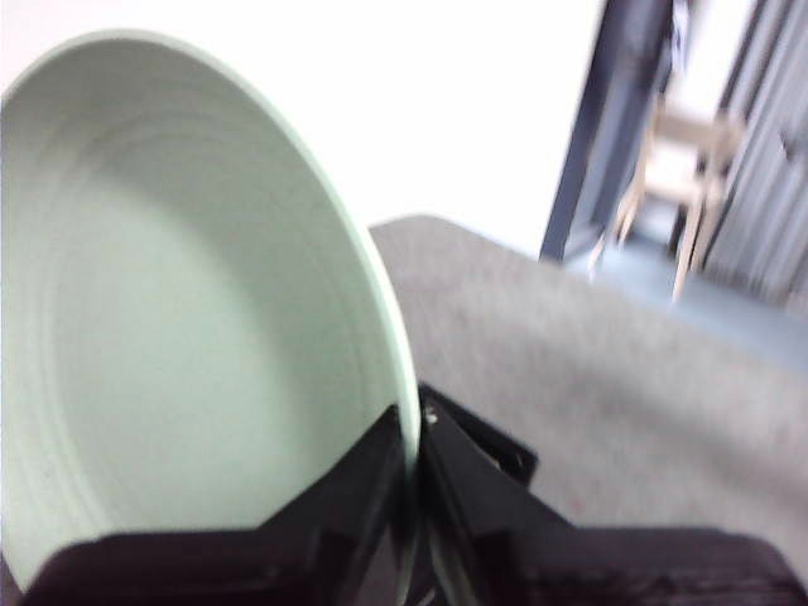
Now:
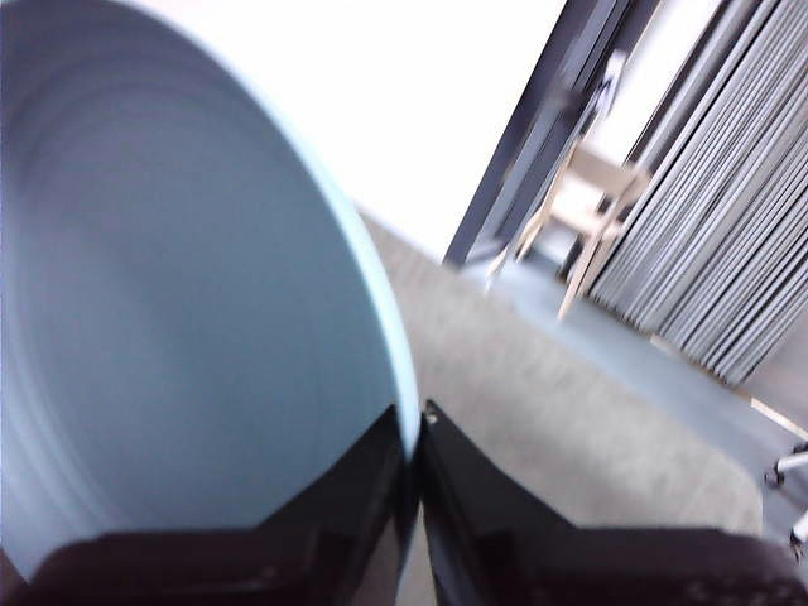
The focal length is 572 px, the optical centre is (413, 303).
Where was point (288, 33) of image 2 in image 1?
[363, 89]
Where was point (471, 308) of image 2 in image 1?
[568, 296]
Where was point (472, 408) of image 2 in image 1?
[582, 385]
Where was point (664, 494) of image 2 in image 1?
[789, 440]
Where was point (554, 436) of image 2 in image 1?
[667, 400]
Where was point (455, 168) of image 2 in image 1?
[533, 167]
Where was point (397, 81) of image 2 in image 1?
[463, 102]
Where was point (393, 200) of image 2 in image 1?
[479, 209]
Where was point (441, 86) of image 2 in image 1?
[505, 95]
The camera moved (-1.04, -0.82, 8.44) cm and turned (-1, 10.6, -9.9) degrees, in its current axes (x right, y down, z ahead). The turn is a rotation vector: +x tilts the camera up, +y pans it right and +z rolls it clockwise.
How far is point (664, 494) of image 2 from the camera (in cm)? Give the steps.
Same point in image 1: (789, 440)
Lens distortion: small
With the camera's turn undone = (789, 440) rotated by (1, -10.6, 9.9) degrees = (627, 466)
Shift in x = 627 − 664 = -37 px
Pixels from centre = 627 − 413 = 214 px
Depth = (focal length × move right − pixels from centre × move ahead) / shift = (572 × (-1.04) − 214 × 8.44) / (-37) = (-594.88 − 1806.16) / (-37) = -2401.04 / (-37) = 64.9 cm
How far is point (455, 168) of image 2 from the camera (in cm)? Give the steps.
Same point in image 1: (533, 167)
Lens distortion: small
With the camera's turn undone = (533, 167) rotated by (1, -10.6, 9.9) degrees = (448, 173)
Shift in x = 448 − 455 = -7 px, too small to triangulate
Estimated depth ≈ 141.9 cm
